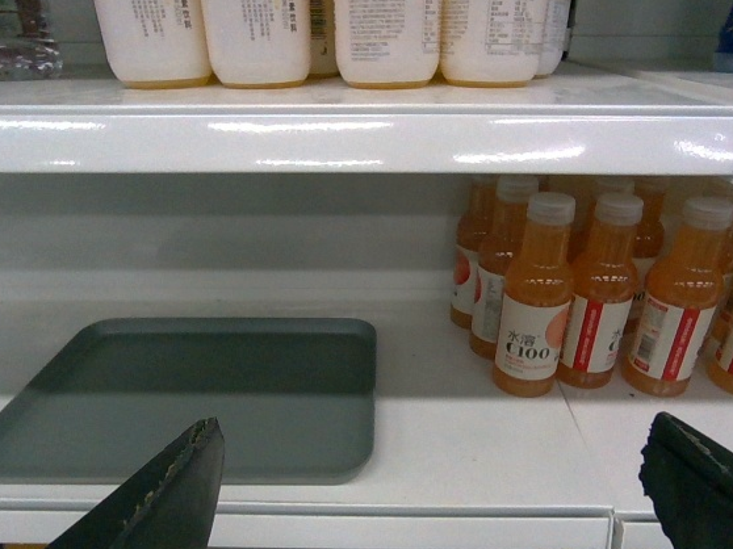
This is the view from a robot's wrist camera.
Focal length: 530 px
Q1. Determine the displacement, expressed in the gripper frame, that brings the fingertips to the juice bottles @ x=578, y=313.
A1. 174 mm to the right, 179 mm down, 357 mm forward.

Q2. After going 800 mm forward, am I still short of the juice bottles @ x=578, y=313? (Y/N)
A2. N.

